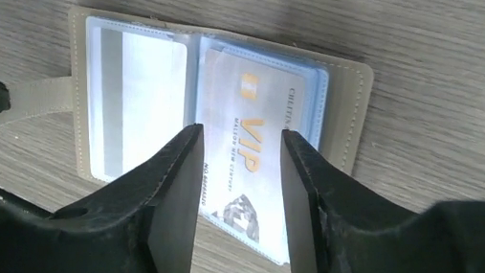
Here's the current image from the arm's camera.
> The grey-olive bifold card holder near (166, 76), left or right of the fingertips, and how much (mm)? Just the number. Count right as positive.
-36
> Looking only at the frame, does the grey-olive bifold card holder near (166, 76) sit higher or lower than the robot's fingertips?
higher
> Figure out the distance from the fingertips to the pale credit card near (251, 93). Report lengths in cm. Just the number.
3.6
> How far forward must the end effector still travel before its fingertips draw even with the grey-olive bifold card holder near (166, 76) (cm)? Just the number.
5.3
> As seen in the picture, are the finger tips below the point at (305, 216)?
no
